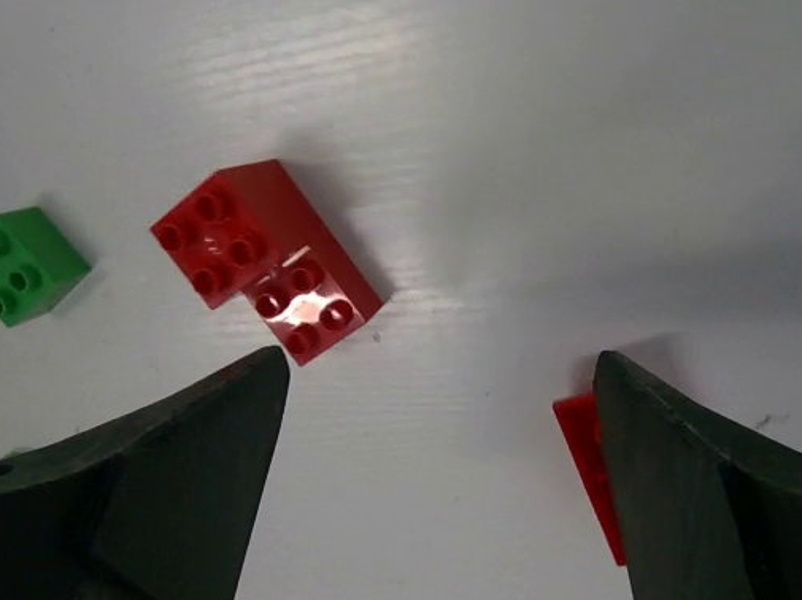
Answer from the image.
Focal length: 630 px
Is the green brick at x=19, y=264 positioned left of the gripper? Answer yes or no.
Yes.

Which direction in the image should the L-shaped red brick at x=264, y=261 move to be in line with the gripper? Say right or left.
Right.

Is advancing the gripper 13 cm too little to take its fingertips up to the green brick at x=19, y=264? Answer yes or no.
No.

